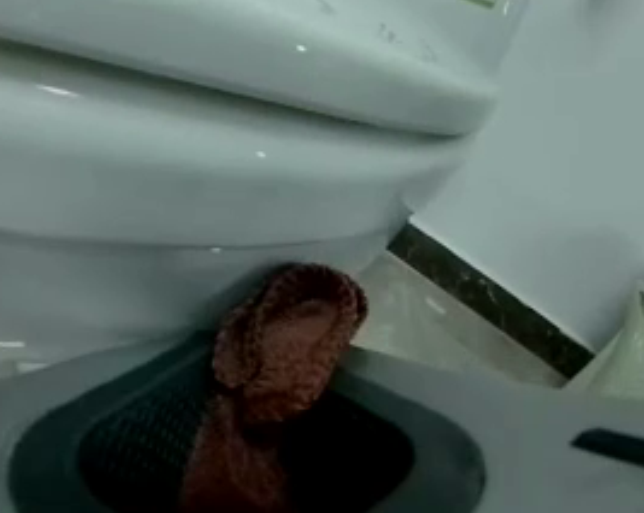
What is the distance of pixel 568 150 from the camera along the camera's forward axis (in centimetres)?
71.1

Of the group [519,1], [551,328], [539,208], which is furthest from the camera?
[551,328]

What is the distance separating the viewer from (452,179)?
2.689ft

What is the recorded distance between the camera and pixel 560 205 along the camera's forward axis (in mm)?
771

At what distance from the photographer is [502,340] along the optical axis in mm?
914

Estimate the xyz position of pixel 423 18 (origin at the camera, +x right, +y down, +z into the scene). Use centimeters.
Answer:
(13.9, -28.1, 38.9)

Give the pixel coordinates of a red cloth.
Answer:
(278, 350)

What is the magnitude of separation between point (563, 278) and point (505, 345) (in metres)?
0.205

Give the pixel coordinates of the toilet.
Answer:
[68, 59]

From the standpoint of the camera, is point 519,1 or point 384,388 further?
point 519,1

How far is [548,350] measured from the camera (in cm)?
92.9

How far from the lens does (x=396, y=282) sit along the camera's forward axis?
85.9 cm

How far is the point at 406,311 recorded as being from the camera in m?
0.803

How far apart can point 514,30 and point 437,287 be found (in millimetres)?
654

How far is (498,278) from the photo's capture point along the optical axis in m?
0.896

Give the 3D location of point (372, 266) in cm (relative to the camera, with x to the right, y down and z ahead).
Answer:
(11.5, 2.3, 86.1)

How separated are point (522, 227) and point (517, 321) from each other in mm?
246

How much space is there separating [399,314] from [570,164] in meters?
0.476
